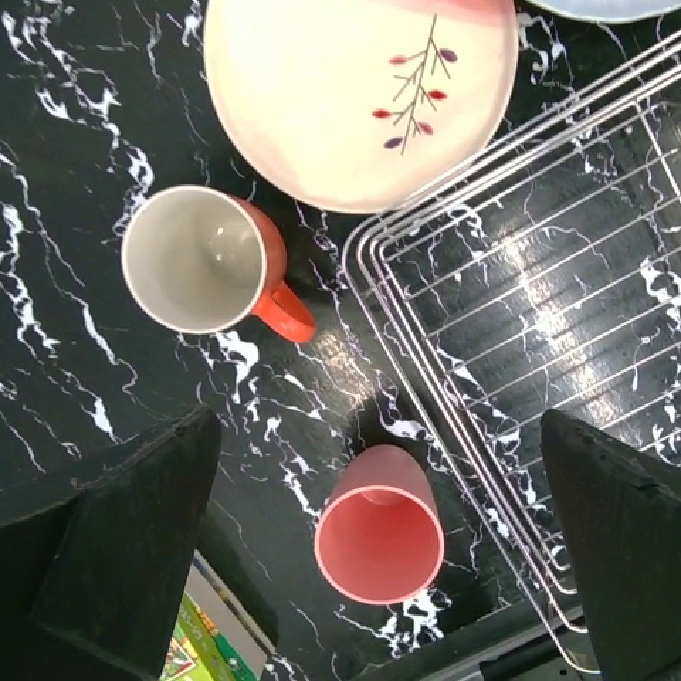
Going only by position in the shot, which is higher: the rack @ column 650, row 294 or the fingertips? The rack @ column 650, row 294 is higher in the shot.
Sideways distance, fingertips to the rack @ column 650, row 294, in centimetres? 19.1 centimetres right, approximately.
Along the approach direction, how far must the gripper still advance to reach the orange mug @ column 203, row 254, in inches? About 8.6 inches.
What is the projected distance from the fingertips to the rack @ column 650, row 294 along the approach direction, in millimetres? About 208 millimetres.
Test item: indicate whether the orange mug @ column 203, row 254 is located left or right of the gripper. Left, judging by the image.
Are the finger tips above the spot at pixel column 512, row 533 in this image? Yes.
